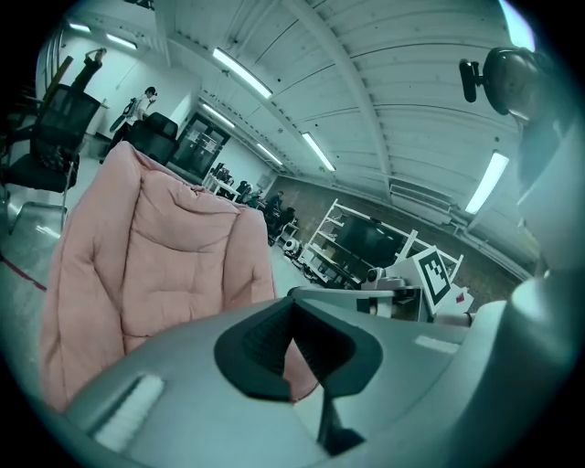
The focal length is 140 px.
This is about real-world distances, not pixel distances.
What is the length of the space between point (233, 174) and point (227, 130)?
176.0cm

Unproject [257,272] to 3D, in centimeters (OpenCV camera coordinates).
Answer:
(-13.7, 15.8, 52.6)

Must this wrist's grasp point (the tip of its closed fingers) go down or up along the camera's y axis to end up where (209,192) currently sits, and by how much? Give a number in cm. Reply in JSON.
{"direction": "up", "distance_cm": 21.7}

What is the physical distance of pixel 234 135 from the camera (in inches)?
166.70

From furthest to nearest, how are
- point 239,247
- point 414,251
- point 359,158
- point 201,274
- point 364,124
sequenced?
point 359,158, point 414,251, point 364,124, point 239,247, point 201,274

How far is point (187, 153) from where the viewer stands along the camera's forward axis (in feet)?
12.99

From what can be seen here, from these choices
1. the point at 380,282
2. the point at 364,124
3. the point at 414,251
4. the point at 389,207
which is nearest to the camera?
the point at 380,282

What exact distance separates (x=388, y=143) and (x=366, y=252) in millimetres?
2146

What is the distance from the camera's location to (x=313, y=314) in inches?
3.06

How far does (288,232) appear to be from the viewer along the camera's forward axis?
15.718ft

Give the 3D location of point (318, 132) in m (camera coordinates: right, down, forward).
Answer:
(0.617, -2.337, 2.776)

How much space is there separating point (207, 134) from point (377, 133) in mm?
5453

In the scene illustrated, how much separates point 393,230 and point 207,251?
314.4 centimetres

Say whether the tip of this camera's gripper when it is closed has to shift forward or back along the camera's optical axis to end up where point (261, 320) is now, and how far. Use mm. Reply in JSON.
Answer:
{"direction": "back", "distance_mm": 41}

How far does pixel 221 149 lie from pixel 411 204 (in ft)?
20.57

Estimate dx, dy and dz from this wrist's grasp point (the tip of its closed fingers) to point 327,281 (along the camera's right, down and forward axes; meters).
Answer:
(0.830, 1.077, 2.987)

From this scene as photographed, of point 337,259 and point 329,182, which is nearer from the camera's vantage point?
point 337,259

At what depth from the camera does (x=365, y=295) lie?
0.11 m

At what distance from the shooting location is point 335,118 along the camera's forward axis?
2086 millimetres

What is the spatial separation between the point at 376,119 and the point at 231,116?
4213mm

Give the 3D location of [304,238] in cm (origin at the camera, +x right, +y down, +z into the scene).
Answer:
(41.9, 16.3, 449.9)

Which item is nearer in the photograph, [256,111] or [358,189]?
[256,111]

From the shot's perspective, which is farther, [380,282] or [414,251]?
[414,251]

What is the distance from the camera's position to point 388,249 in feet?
7.97

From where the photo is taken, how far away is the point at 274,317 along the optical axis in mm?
79

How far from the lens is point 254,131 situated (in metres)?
4.03

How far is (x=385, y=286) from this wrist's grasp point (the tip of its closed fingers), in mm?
115
